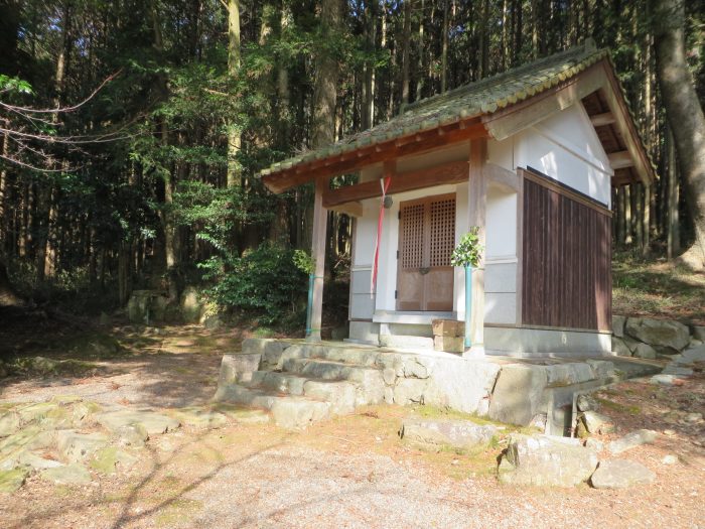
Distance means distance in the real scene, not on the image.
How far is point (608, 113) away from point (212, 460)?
26.2ft

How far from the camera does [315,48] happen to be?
11.5 m

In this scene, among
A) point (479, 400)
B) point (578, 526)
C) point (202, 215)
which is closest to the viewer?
point (578, 526)

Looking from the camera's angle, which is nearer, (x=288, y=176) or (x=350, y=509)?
(x=350, y=509)

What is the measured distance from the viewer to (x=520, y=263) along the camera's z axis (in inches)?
245

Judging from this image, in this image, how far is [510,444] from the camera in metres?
3.63

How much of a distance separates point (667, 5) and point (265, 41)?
9667mm

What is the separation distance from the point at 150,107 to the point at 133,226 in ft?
13.1

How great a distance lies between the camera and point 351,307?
324 inches

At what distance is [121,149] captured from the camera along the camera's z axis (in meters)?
13.3

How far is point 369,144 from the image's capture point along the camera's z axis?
6.02 m

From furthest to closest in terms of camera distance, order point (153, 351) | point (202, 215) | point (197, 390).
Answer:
point (202, 215) → point (153, 351) → point (197, 390)

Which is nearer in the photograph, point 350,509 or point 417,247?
point 350,509

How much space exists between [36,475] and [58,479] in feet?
0.69

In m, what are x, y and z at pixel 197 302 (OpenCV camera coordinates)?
(-4.49, 1.11, 14.02)

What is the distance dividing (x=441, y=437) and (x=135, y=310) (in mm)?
12718

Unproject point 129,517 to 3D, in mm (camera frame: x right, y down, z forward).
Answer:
(-1305, 1478, 2824)

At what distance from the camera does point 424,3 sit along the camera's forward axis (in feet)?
55.1

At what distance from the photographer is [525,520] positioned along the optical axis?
289 centimetres

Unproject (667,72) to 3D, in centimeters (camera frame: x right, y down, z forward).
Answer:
(684, -418, 1049)

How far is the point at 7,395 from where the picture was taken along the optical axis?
596 centimetres

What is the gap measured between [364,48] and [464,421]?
12887 mm

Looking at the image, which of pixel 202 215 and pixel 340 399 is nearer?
pixel 340 399
